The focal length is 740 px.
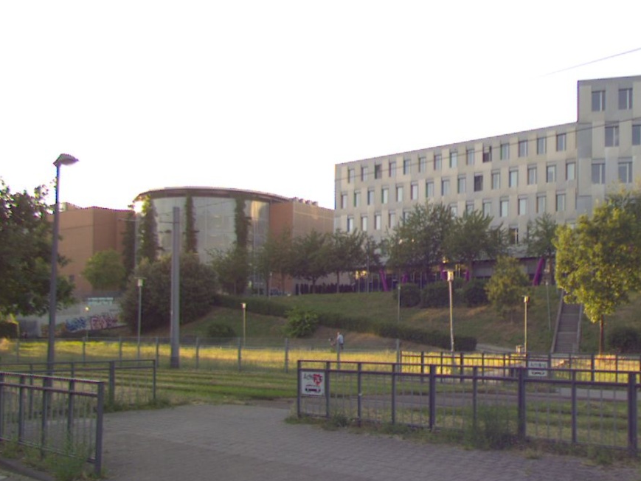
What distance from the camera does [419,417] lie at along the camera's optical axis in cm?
1120

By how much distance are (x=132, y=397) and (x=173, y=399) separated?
1.27m

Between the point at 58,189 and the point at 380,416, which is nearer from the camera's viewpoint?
the point at 380,416

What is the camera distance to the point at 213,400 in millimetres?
15576

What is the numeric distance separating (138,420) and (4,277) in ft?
19.0

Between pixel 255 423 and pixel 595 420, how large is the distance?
5.39m

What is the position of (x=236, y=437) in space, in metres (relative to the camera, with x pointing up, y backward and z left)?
(-2.67, -10.28, 1.15)

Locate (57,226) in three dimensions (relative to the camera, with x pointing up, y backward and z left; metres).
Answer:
(0.25, -17.33, 5.70)

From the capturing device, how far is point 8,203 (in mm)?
17148

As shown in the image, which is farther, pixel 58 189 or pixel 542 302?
pixel 542 302

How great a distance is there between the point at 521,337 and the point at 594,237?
21.3 m

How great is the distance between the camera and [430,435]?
938 centimetres

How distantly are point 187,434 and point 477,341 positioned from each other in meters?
54.5

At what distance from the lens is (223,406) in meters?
14.5

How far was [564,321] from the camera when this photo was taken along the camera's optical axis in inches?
2410

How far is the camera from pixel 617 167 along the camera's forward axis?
7346 cm

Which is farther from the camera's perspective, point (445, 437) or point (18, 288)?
point (18, 288)

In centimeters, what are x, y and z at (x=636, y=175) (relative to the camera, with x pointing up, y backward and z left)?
(653, -7224, -3225)

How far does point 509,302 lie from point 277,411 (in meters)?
51.9

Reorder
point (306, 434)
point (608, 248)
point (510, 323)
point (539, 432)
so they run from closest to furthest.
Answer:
point (539, 432) < point (306, 434) < point (608, 248) < point (510, 323)

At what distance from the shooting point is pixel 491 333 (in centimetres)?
6357

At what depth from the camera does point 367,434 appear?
10.1m

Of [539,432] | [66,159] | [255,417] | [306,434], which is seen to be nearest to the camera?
[539,432]
